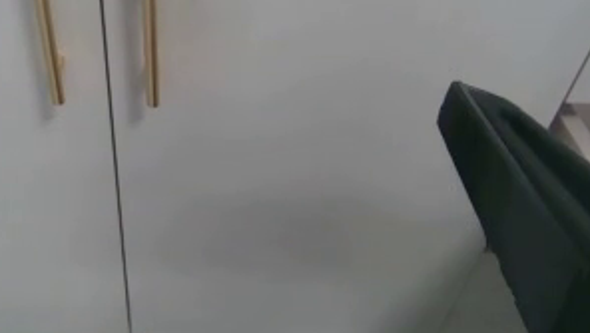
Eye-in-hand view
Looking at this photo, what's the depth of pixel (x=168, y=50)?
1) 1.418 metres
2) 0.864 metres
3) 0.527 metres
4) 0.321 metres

3)

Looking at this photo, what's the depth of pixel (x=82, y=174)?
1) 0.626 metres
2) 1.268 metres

1)

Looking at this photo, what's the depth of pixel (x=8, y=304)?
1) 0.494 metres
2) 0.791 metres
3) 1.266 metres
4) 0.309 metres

2)

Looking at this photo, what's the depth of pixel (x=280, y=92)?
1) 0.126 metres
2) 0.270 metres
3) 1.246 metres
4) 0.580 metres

4)

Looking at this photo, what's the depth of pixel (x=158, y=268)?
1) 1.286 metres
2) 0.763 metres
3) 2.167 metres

2)

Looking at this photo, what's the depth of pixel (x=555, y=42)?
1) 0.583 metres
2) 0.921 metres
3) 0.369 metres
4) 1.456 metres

1)

